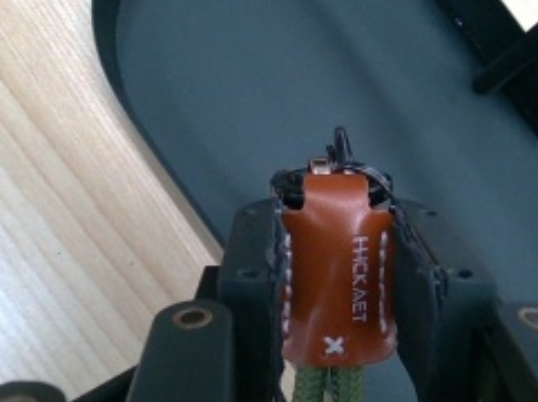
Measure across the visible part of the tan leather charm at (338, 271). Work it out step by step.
Actual size: about 3.7 cm
Endpoints: (338, 175), (338, 365)
Apparent size = 365 - 175 = 190 px
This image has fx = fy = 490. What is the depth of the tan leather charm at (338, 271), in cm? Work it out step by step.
Depth = focal length * actual size / apparent size = 490 * 3.7 / 190 = 9.5 cm
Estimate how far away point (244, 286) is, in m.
0.074
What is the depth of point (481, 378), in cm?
7.4
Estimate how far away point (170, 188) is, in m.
0.216
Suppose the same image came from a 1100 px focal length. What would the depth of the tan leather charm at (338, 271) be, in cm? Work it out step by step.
Depth = focal length * actual size / apparent size = 1100 * 3.7 / 190 = 21.4 cm
